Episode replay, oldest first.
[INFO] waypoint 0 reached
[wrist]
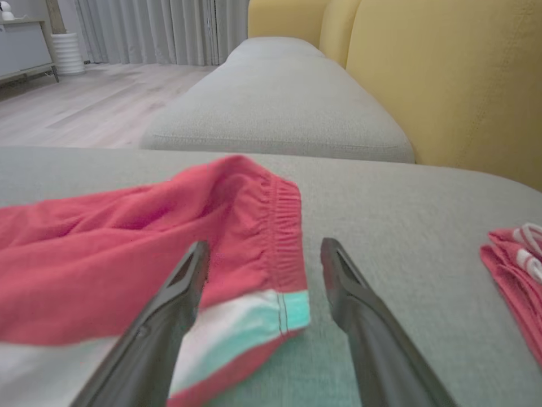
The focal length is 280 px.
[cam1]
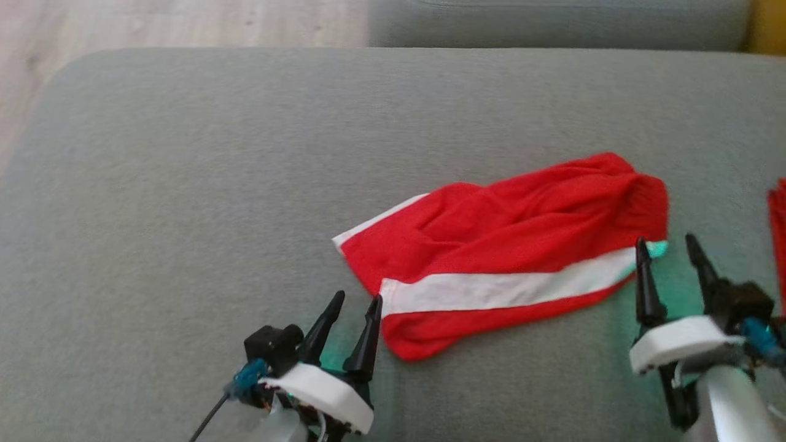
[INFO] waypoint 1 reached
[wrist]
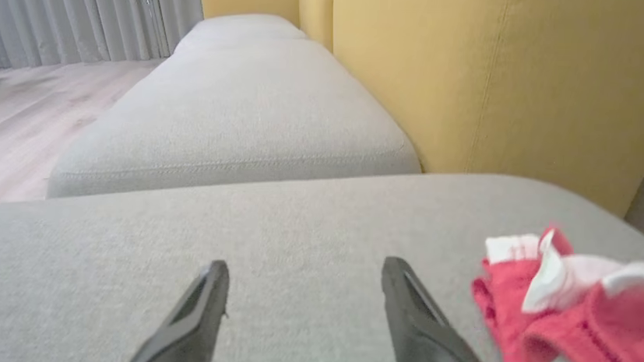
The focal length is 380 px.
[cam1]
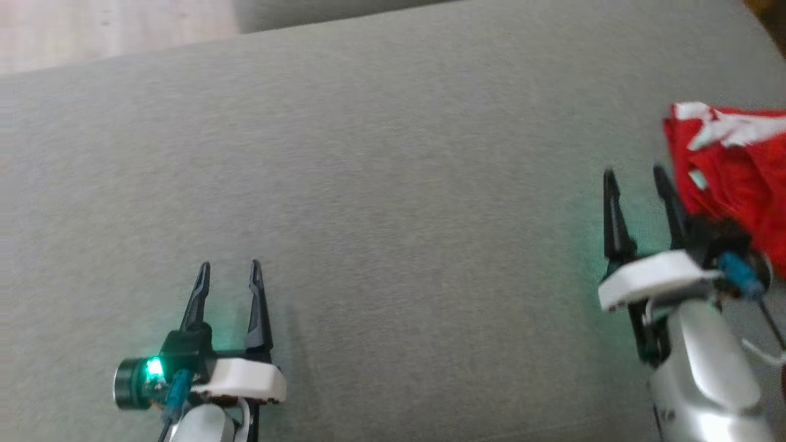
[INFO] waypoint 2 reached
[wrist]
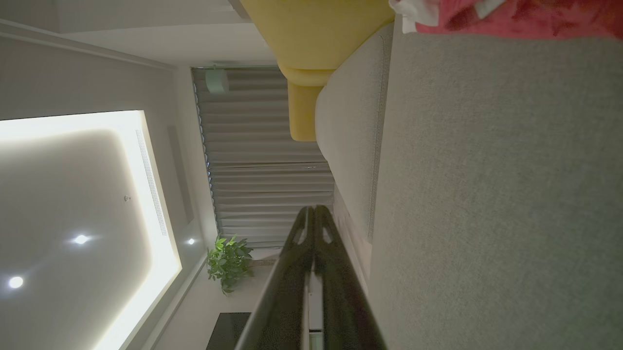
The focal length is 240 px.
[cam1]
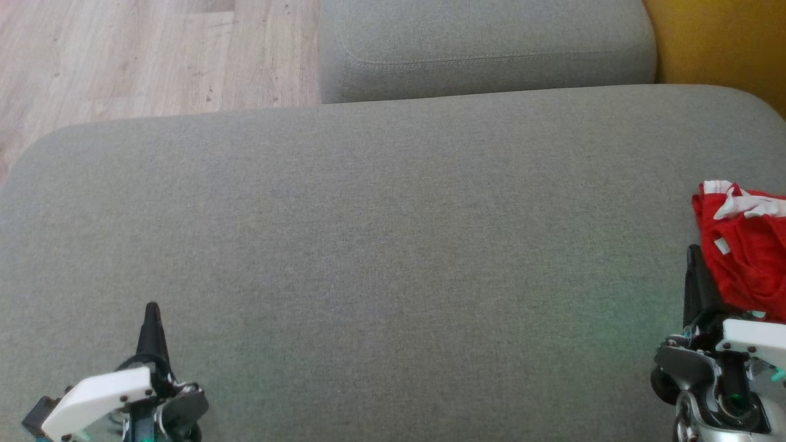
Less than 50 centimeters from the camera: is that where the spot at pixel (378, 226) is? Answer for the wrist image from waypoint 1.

yes

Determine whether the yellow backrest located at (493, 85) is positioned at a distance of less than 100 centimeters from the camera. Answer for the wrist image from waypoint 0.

yes

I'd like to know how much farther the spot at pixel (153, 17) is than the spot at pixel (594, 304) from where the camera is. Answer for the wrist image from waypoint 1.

Along the viewing axis, the spot at pixel (153, 17) lies beyond the spot at pixel (594, 304) by 310.2 centimeters.

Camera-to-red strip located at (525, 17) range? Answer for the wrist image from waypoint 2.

The range from the camera to the red strip located at (525, 17) is 10.8 centimeters.

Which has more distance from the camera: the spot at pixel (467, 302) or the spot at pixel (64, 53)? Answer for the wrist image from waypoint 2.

Between the spot at pixel (467, 302) and the spot at pixel (64, 53), the one that lies farther from the camera is the spot at pixel (64, 53).

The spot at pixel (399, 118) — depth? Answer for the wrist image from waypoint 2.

The estimated depth of the spot at pixel (399, 118) from the camera is 30.2 centimeters.

